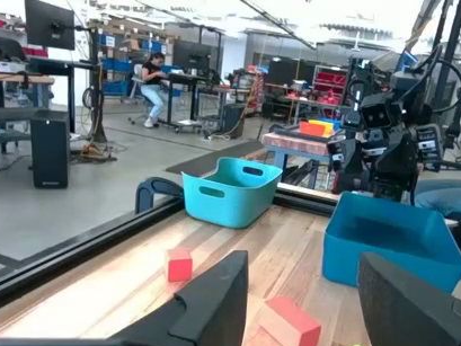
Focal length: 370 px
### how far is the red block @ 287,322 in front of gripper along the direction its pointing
Only counting the approach direction, the red block @ 287,322 is forward of the fingertip plane by 19.7 centimeters.

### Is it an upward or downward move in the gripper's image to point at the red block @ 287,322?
Judging by the wrist camera, the tool tip reaches alignment with the red block @ 287,322 by moving down.

